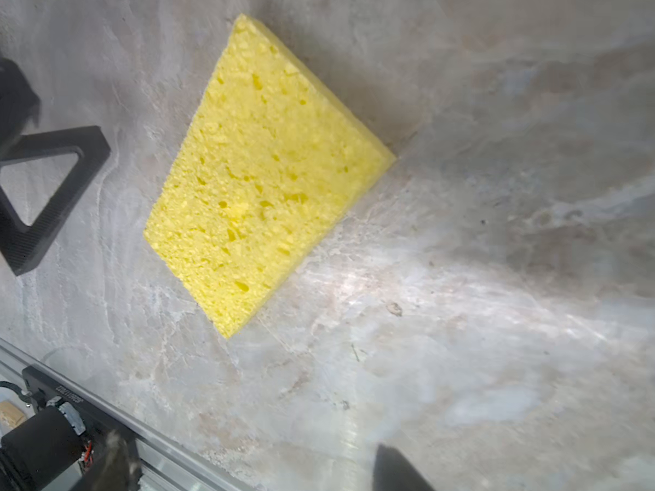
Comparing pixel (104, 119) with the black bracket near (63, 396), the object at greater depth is the black bracket near (63, 396).
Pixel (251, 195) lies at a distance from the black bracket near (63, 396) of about 35.0cm.
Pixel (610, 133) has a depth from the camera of 12.3cm.
